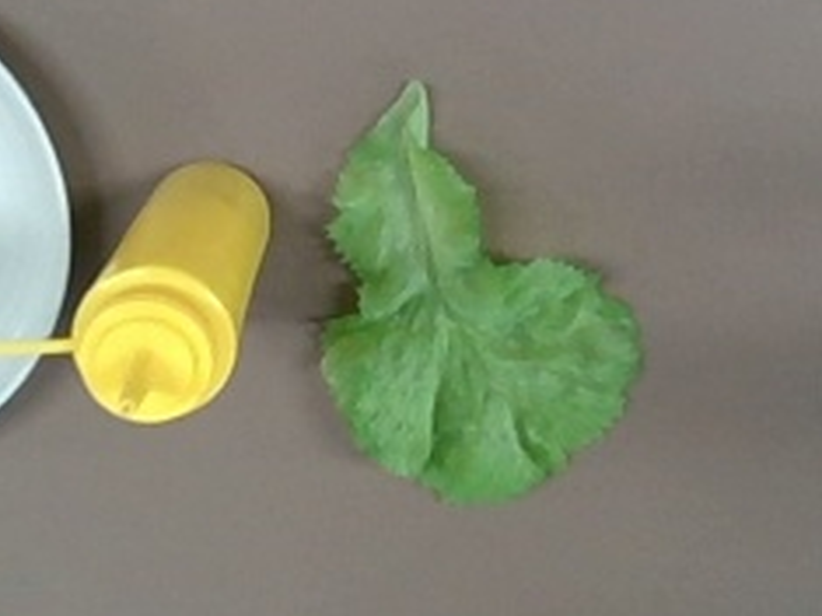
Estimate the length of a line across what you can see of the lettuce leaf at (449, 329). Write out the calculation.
Actual span ≈ 13.9 cm
Edge pixels: (337, 209), (569, 457)
Span in pixels = √((569 − 337)² + (457 − 209)²) = 340 px
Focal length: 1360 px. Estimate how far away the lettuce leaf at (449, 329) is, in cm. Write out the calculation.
Depth = focal length × actual span / span in pixels = 1360 × 13.9 / 340 = 55.6 cm
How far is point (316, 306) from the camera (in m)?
0.540
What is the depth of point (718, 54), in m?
0.520
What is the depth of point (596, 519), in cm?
56.6
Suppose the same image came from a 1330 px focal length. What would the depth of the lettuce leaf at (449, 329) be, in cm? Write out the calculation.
Depth = focal length × actual span / span in pixels = 1330 × 13.9 / 340 = 54.4 cm
